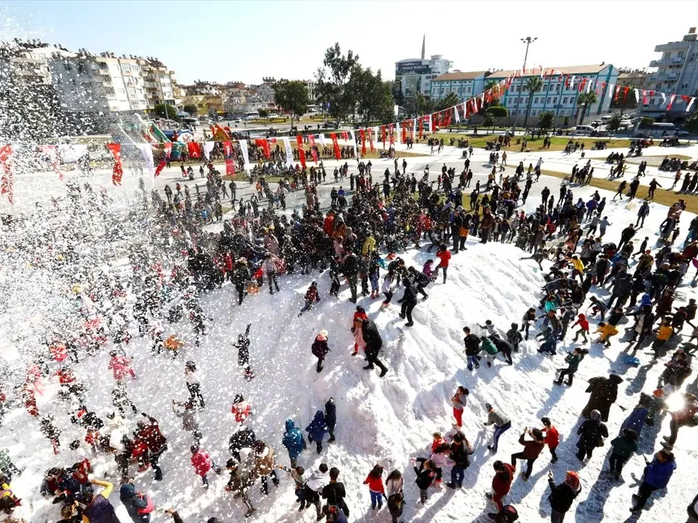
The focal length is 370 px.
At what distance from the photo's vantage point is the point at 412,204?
1757 centimetres

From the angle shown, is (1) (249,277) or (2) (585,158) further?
(2) (585,158)

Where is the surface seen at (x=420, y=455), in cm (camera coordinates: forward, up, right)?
(811, -419, 152)

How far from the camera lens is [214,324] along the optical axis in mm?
11689

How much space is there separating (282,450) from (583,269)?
1253 cm

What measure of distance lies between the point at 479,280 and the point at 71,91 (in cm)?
9421

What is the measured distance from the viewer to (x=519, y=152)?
43430mm

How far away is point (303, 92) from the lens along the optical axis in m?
70.3

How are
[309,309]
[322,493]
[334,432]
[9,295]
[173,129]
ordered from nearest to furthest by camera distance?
[322,493], [334,432], [309,309], [9,295], [173,129]

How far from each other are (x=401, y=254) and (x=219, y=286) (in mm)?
6564

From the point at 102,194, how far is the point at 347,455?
2571cm

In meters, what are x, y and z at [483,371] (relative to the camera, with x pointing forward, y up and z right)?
(9.92, -2.88, 3.47)

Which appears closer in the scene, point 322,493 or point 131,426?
point 322,493

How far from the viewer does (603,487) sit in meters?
7.57

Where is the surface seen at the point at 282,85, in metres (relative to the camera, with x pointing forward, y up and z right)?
(69.82, 33.55, -12.90)

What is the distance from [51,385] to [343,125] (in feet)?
233

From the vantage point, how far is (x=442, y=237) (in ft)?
48.9

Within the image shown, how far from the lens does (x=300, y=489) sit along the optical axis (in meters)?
6.87

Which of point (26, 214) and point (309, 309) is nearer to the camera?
point (309, 309)

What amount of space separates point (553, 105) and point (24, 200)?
3337 inches

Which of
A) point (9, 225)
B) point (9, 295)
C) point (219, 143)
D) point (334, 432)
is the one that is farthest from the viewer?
point (219, 143)

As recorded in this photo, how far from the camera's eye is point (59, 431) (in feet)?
28.8

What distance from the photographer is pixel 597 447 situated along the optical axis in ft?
26.0
